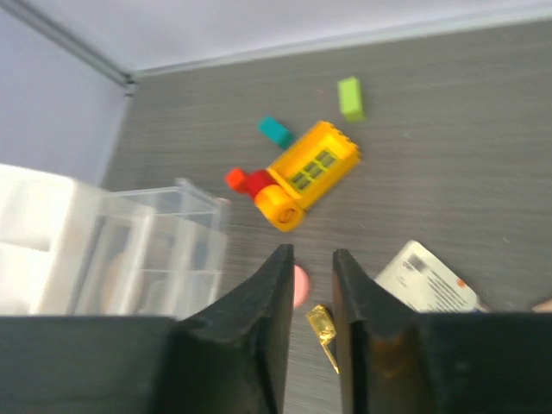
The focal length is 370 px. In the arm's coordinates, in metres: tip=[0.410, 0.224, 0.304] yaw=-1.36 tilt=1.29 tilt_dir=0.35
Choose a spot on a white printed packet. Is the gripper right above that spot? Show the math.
White printed packet: at (416, 278)
Spot straight below the gripper: (432, 320)
Offset right in the picture ≈ -0.011 m
Offset up in the picture ≈ 0.043 m
Picture right, in the arm's axes = (cos(yaw), sin(yaw)) = (cos(-1.36), sin(-1.36)) = (0.209, -0.978)
Picture up, in the arm's axes = (-sin(yaw), cos(yaw)) = (0.978, 0.209)
Move = offset right · picture right + offset up · picture up = -0.011 · (0.209, -0.978) + 0.043 · (0.978, 0.209) = (0.040, 0.020) m
New position = tip + move = (0.410, 0.224) + (0.040, 0.020) = (0.450, 0.244) m
Length of the move = √(0.040² + 0.020²) = 0.045 m
Lined up (within 0.02 m)? 0.045 ≥ 0.02, so no
